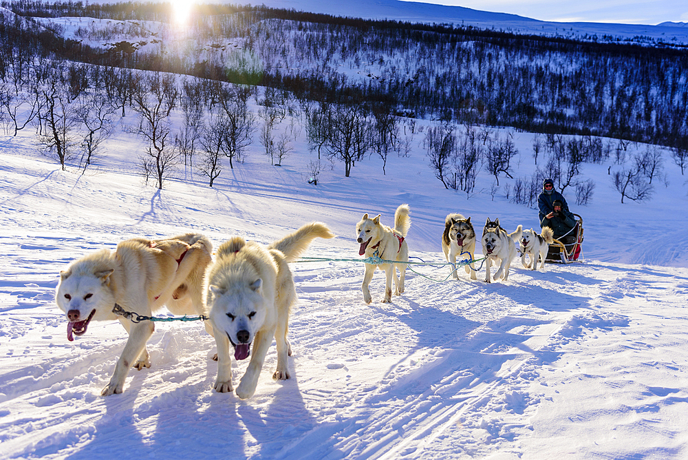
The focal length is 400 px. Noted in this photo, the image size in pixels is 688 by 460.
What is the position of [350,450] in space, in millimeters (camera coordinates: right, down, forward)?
(39, 1300, 2352)

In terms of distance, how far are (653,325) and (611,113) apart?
267 ft

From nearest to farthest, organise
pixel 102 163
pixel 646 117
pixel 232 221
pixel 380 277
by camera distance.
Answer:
pixel 380 277 → pixel 232 221 → pixel 102 163 → pixel 646 117

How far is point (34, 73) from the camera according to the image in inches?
1949

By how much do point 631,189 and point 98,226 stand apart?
42508 millimetres

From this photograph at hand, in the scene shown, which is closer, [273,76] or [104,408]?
[104,408]

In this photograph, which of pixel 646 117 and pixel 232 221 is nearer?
pixel 232 221

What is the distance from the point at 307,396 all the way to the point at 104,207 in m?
13.2

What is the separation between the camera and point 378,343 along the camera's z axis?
13.1ft

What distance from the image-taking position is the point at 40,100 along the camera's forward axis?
39844 millimetres

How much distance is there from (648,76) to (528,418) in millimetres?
102243

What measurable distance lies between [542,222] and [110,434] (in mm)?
11215

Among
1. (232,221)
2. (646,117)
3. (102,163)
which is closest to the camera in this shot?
(232,221)

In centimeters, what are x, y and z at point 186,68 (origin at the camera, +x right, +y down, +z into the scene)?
(-2941, -3018, 7462)

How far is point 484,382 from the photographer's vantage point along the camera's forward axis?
3129 mm

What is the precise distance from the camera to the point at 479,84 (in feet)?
260

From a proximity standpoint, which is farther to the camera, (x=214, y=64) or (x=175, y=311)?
(x=214, y=64)

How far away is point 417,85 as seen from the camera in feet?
258

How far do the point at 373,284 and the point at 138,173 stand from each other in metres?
24.8

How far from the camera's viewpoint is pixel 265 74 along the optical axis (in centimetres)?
7644

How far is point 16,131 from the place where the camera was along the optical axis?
3272 cm

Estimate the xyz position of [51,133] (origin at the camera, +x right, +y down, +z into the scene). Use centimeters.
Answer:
(-2431, -797, 3312)

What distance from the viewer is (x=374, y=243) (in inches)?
230
